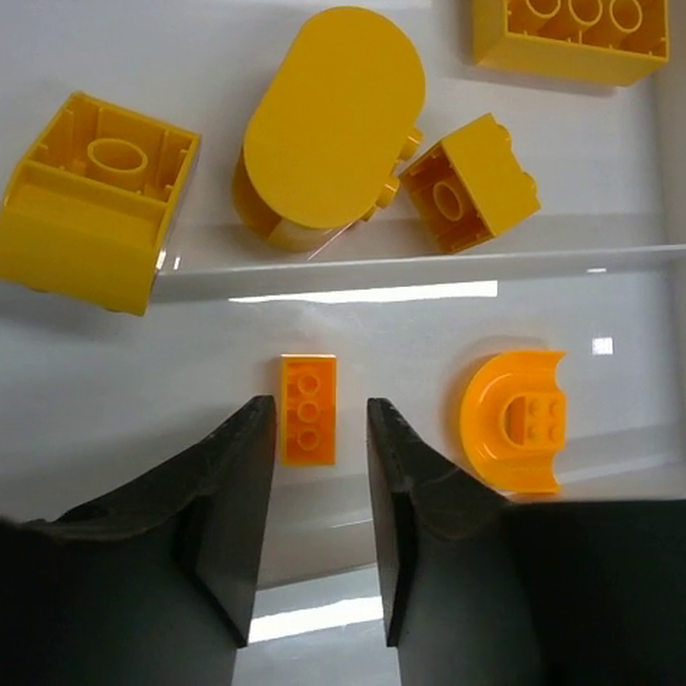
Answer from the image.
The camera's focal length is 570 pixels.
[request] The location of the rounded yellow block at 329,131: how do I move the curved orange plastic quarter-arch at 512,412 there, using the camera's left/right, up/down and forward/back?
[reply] left 0.059 m / up 0.078 m / back 0.042 m
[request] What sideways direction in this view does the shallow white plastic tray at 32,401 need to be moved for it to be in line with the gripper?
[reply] right
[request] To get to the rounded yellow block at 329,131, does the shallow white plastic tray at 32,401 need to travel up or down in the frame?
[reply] up
